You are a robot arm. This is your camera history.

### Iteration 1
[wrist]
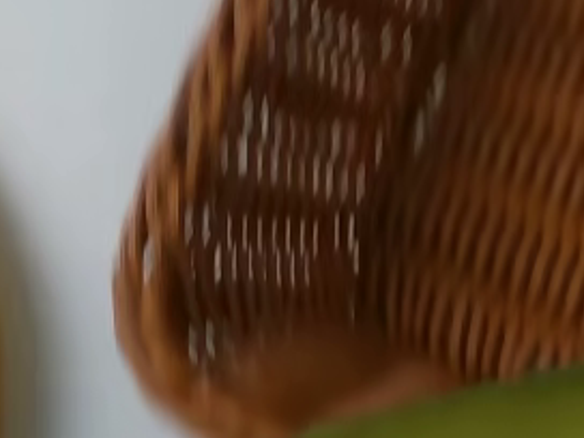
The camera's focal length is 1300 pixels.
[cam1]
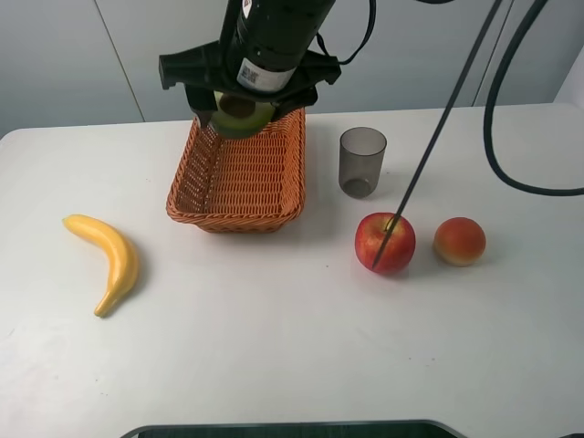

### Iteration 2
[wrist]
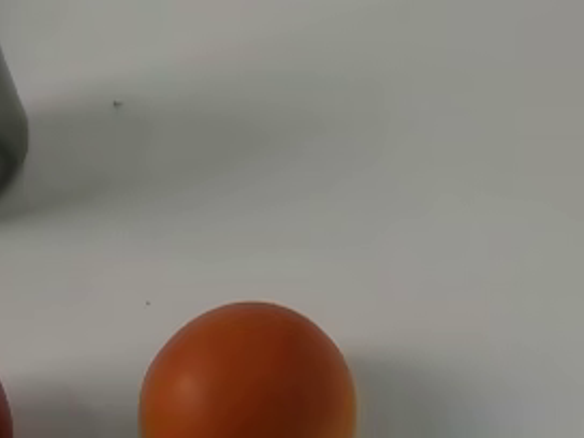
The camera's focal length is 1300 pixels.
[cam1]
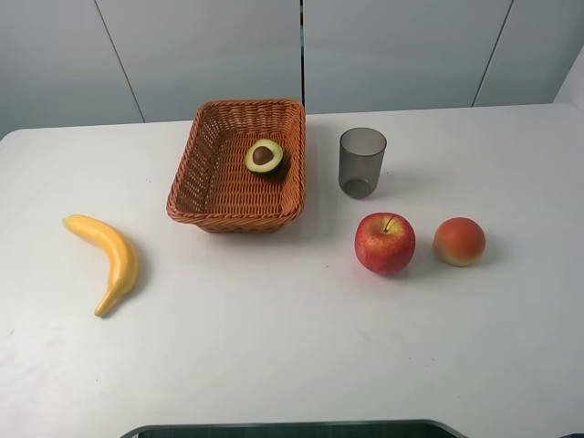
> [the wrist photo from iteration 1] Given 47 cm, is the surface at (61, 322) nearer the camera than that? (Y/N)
Y
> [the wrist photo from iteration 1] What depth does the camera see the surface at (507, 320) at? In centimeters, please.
33.9 cm
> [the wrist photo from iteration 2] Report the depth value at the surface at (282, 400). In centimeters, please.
39.7 cm
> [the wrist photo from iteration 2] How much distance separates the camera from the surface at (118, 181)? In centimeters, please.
52.9 cm
